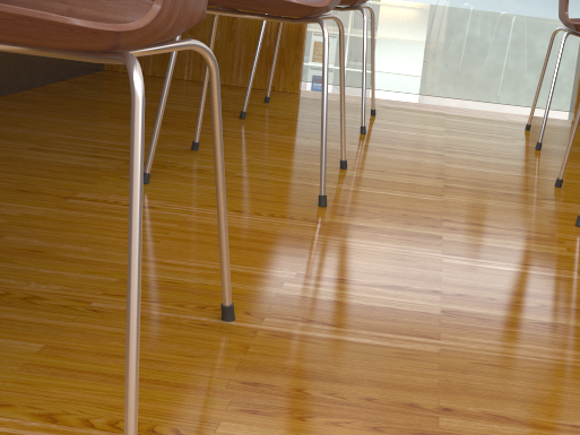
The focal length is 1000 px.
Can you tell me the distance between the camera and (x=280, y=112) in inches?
125

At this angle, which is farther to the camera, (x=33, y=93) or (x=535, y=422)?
(x=33, y=93)

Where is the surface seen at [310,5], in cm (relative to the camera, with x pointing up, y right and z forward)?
(42, 4, 195)

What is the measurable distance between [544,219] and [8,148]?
1166mm

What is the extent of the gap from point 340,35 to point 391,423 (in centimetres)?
135

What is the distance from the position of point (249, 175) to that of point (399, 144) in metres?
0.74

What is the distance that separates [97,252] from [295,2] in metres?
0.67

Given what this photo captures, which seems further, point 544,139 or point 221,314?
point 544,139

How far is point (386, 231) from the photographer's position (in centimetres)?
186

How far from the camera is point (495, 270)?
167 cm

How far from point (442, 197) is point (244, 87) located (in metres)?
1.64

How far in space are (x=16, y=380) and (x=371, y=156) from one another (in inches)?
62.9

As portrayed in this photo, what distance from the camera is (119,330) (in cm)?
127

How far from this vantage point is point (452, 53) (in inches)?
146

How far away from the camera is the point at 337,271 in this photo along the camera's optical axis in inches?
62.4

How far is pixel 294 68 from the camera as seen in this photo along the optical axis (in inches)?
144

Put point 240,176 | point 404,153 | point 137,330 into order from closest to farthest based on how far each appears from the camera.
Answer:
1. point 137,330
2. point 240,176
3. point 404,153

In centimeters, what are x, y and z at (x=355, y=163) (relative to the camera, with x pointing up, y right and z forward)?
(13, 16, 248)

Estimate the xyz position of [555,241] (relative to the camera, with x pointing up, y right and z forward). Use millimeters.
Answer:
(-47, 512, 1902)

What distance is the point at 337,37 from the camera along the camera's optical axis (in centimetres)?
374

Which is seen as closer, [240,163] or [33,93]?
[240,163]

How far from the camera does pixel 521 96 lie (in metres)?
3.74

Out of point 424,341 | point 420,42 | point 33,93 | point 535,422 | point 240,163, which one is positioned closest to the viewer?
point 535,422
